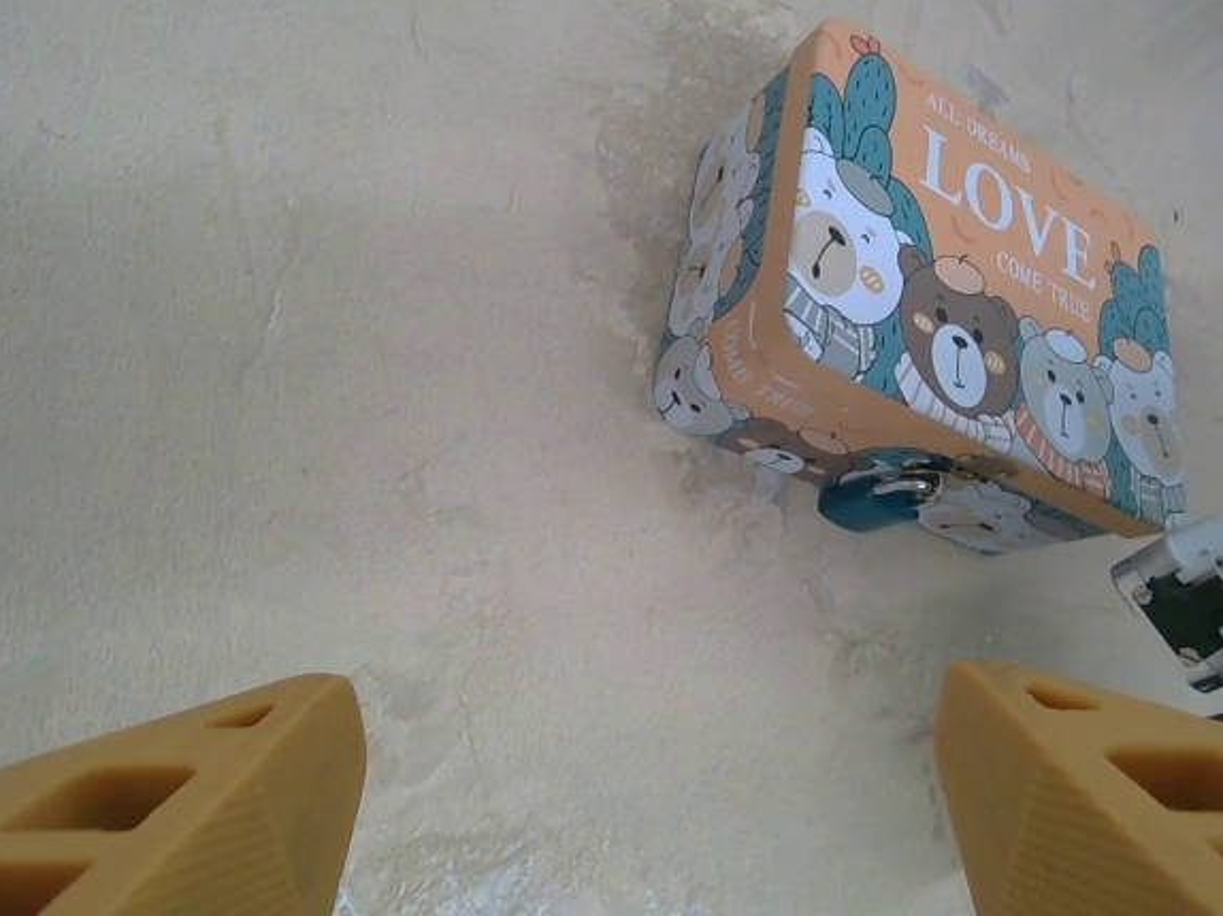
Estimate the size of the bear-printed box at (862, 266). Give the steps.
True size ≈ 18.6 cm
Opposite edges: (693, 199), (1172, 389)
Size in the image = sqrt((1172 - 693)^2 + (389 - 199)^2) = 515 px
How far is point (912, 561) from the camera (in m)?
0.312
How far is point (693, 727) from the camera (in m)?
0.249
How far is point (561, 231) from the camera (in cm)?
28.0
